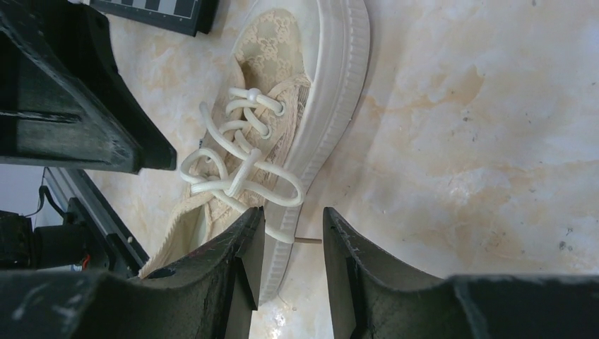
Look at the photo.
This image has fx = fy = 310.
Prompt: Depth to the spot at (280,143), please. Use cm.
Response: 17.9

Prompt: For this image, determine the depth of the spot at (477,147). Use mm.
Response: 160

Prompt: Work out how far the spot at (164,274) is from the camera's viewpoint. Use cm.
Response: 7.0

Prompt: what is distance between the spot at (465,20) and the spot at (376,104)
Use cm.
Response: 6.5

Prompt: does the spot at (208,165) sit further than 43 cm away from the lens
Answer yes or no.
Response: No.

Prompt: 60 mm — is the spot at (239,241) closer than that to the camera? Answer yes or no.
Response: No.

